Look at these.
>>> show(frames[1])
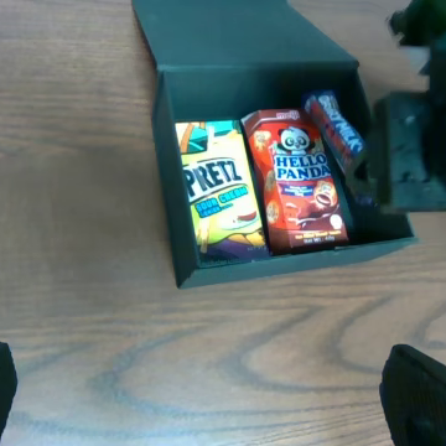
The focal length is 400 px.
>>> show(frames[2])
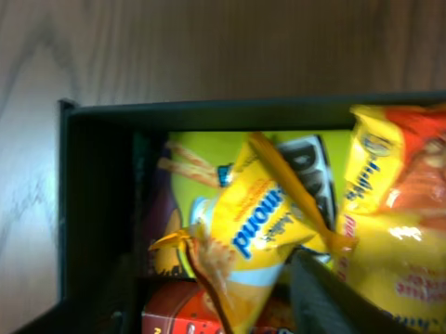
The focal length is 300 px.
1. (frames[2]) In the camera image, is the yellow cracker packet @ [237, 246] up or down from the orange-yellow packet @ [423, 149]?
Down.
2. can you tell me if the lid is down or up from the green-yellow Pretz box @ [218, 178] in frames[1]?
Up.
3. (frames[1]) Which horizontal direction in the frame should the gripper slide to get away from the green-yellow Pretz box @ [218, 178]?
Left.
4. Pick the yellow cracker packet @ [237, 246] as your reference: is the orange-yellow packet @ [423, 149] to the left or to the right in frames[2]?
Right.
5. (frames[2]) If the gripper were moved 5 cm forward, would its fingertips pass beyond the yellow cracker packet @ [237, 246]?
Yes.
